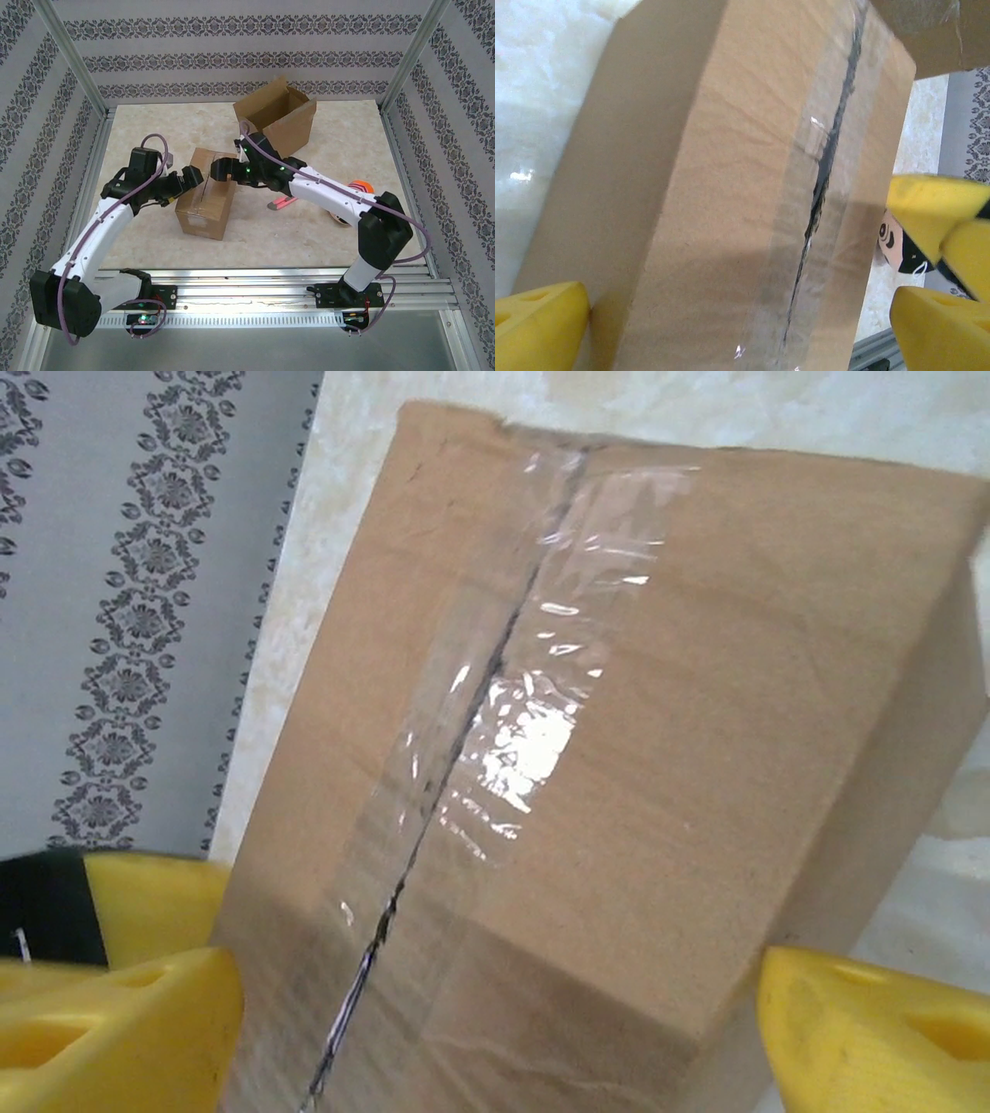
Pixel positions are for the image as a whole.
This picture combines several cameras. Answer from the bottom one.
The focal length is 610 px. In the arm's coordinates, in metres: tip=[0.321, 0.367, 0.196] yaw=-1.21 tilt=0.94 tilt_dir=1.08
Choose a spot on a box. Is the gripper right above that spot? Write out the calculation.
Box: pixel (495, 1034)
Spot straight below the gripper: (573, 963)
Gap right in the image ≈ -0.017 m
Gap up in the image ≈ -0.015 m
Image right, in the arm's axes = (cos(yaw), sin(yaw)) = (cos(-1.21), sin(-1.21)) = (0.353, -0.936)
Image up, in the arm's axes = (-sin(yaw), cos(yaw)) = (0.936, 0.353)
Move = gap right · image right + gap up · image up = -0.017 · (0.353, -0.936) + (-0.015) · (0.936, 0.353) = (-0.020, 0.011) m
New position = tip + move = (0.321, 0.367) + (-0.020, 0.011) = (0.301, 0.378) m
Distance to move = √((-0.020)² + 0.011²) = 0.023 m
Lined up (within 0.02 m)? 0.023 ≥ 0.02, so no
